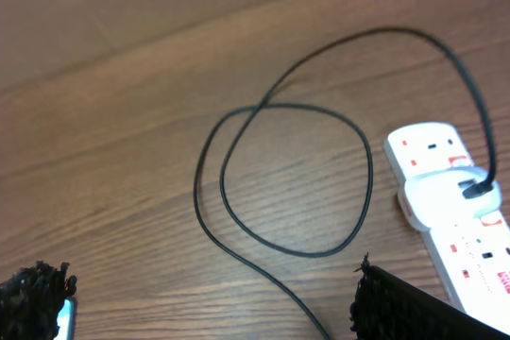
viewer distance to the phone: 36.7 cm.
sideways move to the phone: 17.7 cm left.
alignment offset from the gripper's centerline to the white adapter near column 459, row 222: 21.0 cm right / 7.8 cm down.
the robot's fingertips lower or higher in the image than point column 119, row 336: Higher.
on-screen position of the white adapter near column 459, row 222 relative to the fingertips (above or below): Above.
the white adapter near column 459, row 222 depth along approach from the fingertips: 14.6 cm.
